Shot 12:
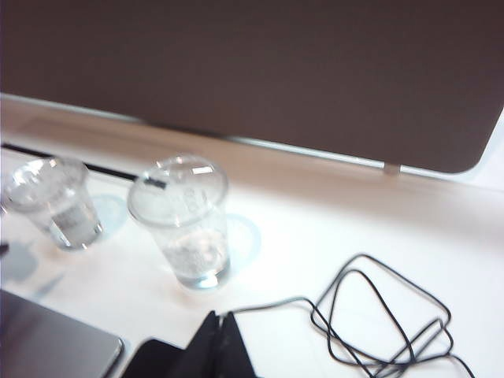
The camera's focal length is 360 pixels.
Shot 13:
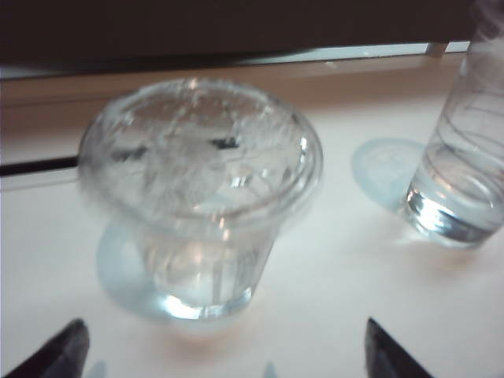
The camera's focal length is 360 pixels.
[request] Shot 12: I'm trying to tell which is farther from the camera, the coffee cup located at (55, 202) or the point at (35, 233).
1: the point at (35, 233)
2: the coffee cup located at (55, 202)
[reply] 1: the point at (35, 233)
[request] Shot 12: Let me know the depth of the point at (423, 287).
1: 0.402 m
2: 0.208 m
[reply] 1: 0.402 m
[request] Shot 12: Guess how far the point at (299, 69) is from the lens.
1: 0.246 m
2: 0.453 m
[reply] 2: 0.453 m
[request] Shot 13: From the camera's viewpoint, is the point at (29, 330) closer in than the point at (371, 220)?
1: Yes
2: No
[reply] 1: Yes
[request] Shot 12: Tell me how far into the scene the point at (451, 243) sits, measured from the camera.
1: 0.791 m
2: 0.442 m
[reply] 2: 0.442 m
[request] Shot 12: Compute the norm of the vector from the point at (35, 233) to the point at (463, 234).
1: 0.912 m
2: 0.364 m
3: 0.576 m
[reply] 3: 0.576 m
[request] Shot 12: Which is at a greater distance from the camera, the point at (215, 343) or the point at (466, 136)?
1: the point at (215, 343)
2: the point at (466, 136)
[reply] 2: the point at (466, 136)
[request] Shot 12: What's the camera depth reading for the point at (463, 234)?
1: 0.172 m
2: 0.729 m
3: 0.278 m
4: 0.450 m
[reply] 4: 0.450 m
